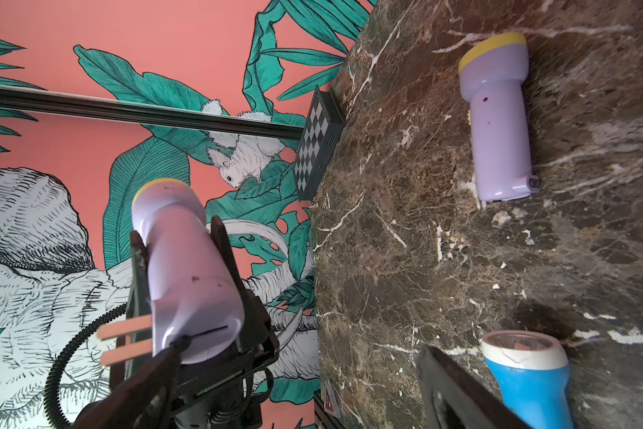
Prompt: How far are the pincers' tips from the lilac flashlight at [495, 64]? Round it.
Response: Roughly 25 centimeters.

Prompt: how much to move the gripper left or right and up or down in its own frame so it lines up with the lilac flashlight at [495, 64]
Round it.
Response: 16 centimeters right / 11 centimeters up.

